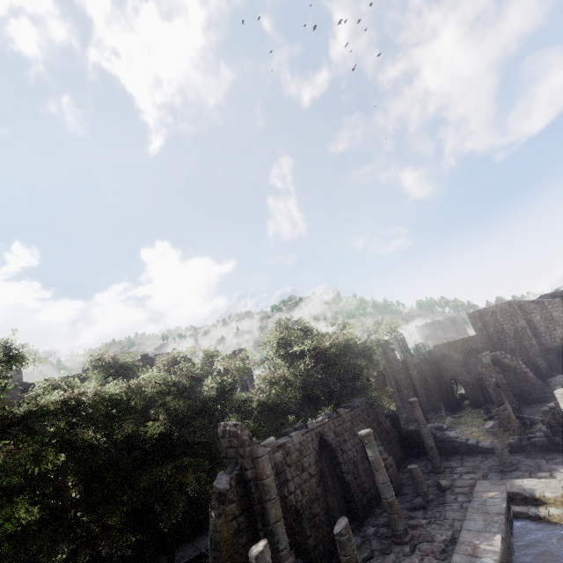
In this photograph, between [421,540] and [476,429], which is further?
[476,429]

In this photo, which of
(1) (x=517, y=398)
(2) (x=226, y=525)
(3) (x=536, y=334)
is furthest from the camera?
(3) (x=536, y=334)

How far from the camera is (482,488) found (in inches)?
503

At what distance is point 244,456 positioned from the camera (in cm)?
992

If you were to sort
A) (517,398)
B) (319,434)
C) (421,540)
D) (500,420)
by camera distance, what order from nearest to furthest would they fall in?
(421,540)
(319,434)
(500,420)
(517,398)

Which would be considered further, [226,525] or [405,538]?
[405,538]

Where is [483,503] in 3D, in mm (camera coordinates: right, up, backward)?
(8276, -9105, -11539)

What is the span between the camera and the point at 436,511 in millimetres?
12477

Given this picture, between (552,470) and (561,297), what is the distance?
4551 centimetres

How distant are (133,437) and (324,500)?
858 cm

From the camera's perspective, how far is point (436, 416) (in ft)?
133

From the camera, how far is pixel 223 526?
28.7ft

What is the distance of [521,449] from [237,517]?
1667 cm

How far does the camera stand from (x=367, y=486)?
1463 cm

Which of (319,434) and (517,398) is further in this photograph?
(517,398)

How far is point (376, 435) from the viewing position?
17344 mm

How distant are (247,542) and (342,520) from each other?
3166mm

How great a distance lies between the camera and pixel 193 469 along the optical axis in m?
11.8

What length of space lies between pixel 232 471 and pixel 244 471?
0.45m

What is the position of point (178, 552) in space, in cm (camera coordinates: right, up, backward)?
(-659, -1729, -1794)

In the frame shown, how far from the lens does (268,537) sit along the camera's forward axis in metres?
9.30

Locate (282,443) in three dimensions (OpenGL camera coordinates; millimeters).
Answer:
(55, -6788, -11773)

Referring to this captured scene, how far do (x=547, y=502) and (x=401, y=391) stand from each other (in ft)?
108
